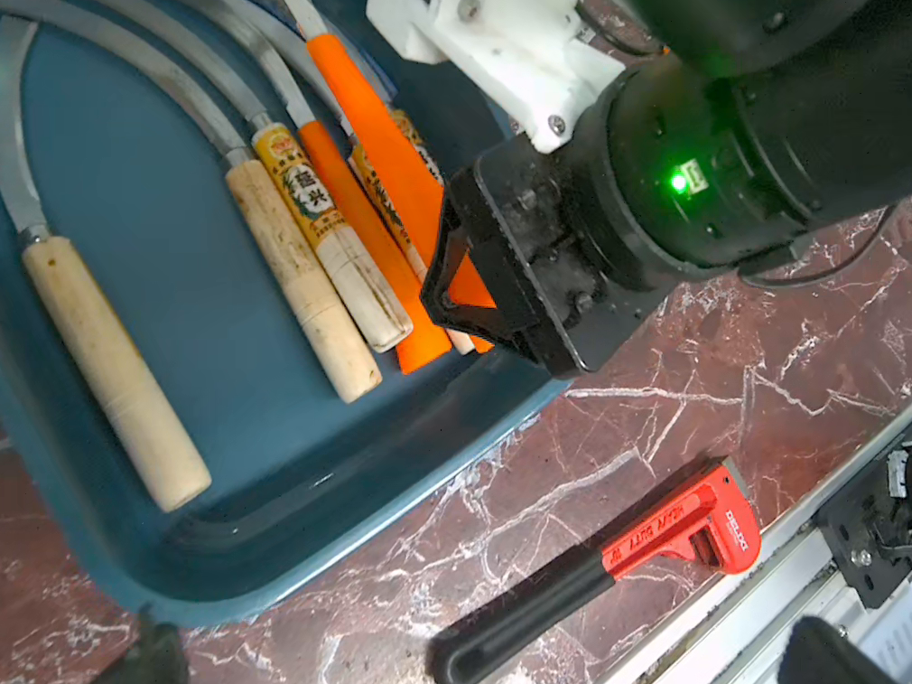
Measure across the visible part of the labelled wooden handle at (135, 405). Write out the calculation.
True size ≈ 12.7 cm
Edge pixels: (41, 240), (189, 499)
Size in pixels = √((189 - 41)² + (499 - 240)²) = 298 px
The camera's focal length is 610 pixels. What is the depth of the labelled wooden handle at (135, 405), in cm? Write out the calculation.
Distance = focal length × true size / size in pixels = 610 × 12.7 / 298 = 26.0 cm
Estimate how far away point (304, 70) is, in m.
0.354
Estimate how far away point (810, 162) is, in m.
0.131
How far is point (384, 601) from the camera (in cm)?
30.9
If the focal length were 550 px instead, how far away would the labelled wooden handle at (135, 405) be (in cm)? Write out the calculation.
Distance = focal length × true size / size in pixels = 550 × 12.7 / 298 = 23.4 cm
